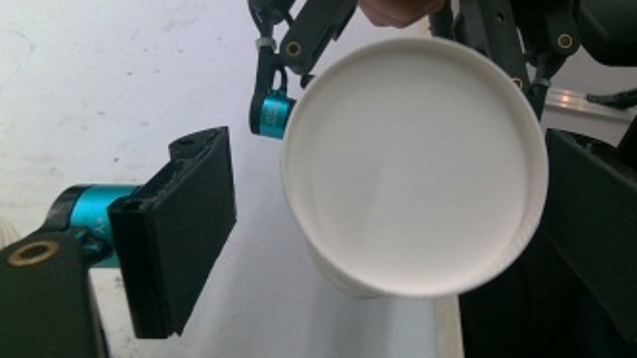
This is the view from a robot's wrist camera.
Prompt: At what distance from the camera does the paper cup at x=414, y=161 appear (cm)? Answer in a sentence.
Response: The z-distance from the camera to the paper cup at x=414, y=161 is 8.1 cm.

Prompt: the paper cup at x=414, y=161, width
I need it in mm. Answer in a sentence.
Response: The span of the paper cup at x=414, y=161 from edge to edge is 51 mm.

